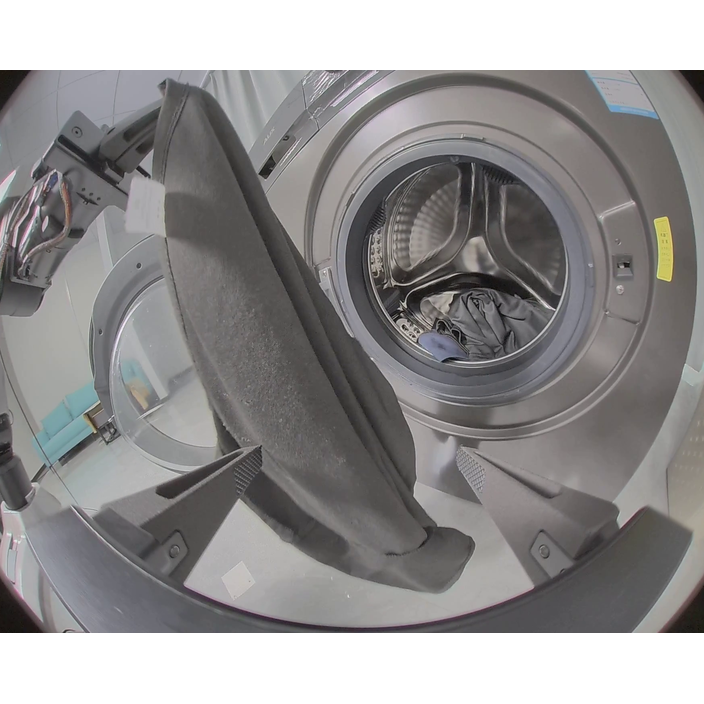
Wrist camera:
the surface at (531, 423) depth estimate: 8.5 inches
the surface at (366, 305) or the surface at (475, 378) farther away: the surface at (366, 305)
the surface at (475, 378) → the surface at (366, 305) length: 8.4 inches
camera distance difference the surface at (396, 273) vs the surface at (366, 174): 14.8 inches
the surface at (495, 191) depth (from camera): 12.1 inches
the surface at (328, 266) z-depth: 13.1 inches
